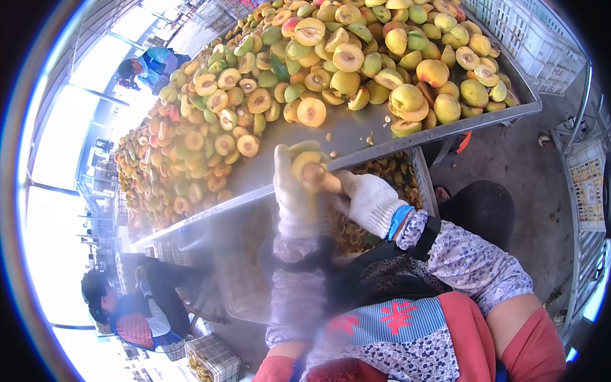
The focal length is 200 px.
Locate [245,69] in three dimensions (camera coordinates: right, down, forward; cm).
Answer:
(-15.0, -28.7, 38.7)

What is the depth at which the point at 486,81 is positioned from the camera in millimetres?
200

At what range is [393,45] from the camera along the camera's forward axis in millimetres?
272

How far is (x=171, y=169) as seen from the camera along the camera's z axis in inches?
21.04

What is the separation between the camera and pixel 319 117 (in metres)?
0.403

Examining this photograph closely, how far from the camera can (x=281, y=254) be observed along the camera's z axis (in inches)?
11.00

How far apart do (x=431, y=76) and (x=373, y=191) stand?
0.810 feet

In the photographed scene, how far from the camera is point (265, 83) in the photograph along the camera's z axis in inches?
17.12

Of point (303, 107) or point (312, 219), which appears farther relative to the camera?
point (303, 107)

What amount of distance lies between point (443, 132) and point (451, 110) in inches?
1.76

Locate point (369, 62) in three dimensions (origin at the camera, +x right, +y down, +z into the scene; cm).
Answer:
(11.8, -25.1, 30.5)

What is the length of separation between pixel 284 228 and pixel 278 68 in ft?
1.213

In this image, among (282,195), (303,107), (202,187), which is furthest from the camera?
(202,187)

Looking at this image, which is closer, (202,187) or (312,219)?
(312,219)

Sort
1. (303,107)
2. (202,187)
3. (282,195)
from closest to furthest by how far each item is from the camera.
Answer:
(282,195) → (303,107) → (202,187)

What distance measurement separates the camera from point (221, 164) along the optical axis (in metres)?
0.519

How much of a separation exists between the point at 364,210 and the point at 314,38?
350 mm

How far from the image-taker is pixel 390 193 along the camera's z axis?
0.931 ft

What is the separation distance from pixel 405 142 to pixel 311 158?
16.2 centimetres

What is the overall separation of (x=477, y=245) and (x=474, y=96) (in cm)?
27.0

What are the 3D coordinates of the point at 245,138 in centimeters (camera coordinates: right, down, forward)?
(-15.5, -13.2, 47.4)

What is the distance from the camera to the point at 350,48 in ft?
0.975
